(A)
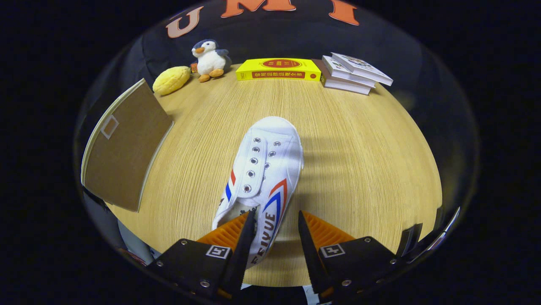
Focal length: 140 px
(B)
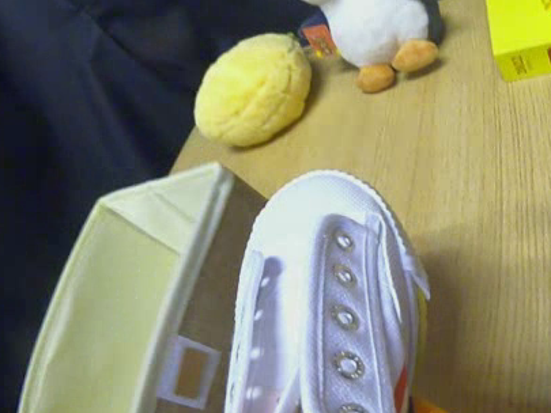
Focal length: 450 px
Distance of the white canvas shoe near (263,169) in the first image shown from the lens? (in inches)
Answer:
6.3 inches
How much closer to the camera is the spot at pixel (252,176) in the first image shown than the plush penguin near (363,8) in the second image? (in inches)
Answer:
11.0 inches
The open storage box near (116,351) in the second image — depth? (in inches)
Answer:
14.2 inches
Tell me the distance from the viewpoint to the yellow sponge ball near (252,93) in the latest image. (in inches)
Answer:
20.1 inches
